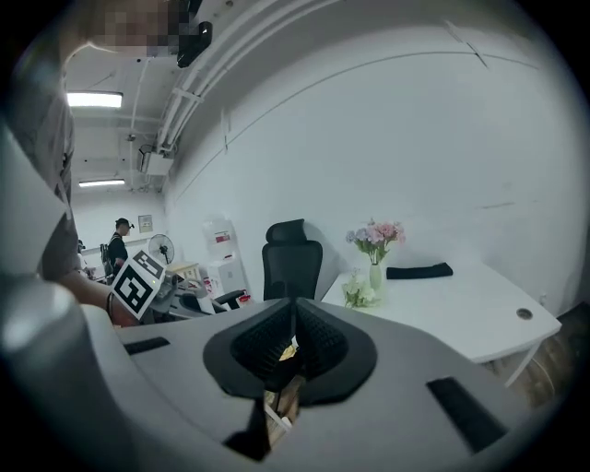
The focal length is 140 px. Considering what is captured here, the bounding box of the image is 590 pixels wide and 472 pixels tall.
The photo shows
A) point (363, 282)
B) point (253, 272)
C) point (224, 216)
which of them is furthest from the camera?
point (224, 216)

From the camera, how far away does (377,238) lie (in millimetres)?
493

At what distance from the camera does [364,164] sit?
717mm

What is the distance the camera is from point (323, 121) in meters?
0.789

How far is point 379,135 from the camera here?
2.095ft

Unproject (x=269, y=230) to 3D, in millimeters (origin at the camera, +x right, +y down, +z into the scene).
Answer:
(-200, -14, 1045)

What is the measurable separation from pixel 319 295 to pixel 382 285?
0.518 metres

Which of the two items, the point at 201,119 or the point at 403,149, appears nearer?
the point at 403,149

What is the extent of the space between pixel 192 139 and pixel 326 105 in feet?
8.422

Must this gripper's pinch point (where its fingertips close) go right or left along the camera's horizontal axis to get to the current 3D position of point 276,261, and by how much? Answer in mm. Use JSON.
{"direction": "left", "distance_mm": 143}

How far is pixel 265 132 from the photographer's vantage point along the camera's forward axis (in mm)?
1052

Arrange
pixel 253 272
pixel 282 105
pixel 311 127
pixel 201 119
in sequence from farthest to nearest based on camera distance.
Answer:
pixel 201 119, pixel 253 272, pixel 282 105, pixel 311 127

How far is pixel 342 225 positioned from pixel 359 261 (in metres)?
0.251

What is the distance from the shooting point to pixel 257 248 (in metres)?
1.287

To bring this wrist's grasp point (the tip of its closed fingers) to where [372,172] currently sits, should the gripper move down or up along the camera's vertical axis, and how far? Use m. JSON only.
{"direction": "up", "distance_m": 0.395}

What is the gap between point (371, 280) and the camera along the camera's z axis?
1.874 ft

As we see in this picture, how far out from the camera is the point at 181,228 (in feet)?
8.526

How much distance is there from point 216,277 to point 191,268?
3.283 feet

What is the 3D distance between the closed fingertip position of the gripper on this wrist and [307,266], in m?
0.769

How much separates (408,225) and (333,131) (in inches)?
28.86

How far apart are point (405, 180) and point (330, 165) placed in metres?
0.449

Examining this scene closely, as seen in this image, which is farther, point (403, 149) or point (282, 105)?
point (282, 105)

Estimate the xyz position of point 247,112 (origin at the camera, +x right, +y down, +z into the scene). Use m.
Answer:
(-0.503, -1.245, 1.139)

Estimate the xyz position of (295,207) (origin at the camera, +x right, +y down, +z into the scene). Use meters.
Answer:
(-0.004, -0.182, 1.002)

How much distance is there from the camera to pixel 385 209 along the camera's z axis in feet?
2.284

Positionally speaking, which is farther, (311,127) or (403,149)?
(311,127)

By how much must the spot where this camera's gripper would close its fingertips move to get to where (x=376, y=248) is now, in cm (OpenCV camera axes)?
(35.3, 1.4, 44.2)
